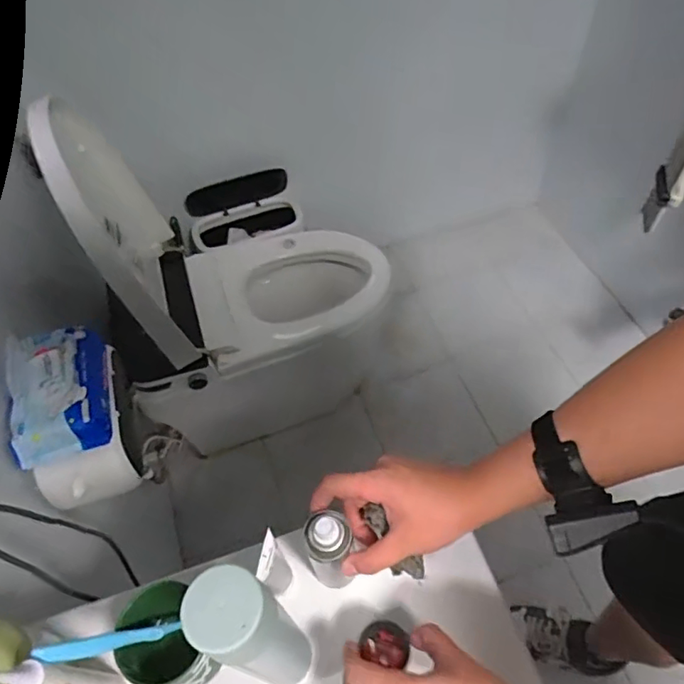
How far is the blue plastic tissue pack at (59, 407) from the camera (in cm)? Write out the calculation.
Edge pixels: (59, 328), (59, 460)
True size ≈ 18.0 cm
Size in pixels = 460 − 328 = 132 px
Focal length ≈ 540 px
Depth = focal length × true size / size in pixels = 540 × 18.0 / 132 = 73.6 cm
